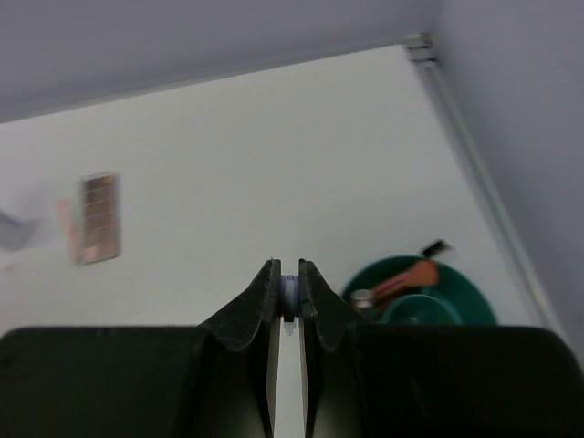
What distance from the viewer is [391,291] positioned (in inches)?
13.45

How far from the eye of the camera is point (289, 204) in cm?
47.7

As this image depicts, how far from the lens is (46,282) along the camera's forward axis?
454 millimetres

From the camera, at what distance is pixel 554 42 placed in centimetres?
38.0

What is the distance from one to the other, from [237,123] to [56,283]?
325 millimetres

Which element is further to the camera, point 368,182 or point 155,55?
point 155,55

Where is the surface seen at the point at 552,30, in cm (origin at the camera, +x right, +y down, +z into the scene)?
(28.0, -19.9, 37.8)

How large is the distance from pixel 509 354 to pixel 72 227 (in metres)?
0.547

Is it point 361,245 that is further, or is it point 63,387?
point 361,245

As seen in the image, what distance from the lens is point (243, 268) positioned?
445mm

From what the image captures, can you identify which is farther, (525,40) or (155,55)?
(155,55)

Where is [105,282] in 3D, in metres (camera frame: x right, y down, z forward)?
(-0.231, 0.082, 0.449)

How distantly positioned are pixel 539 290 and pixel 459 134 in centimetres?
23.7

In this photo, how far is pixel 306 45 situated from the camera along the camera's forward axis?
23.32 inches

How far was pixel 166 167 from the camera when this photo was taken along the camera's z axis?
515mm

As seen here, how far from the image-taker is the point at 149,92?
0.579 m

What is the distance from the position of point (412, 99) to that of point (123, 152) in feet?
1.438

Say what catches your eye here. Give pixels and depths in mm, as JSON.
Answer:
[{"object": "pink-brown stick", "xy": [403, 276], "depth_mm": 338}, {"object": "round teal tub", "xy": [474, 301], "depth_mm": 337}, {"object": "small purple stick", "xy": [289, 294], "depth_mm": 122}]
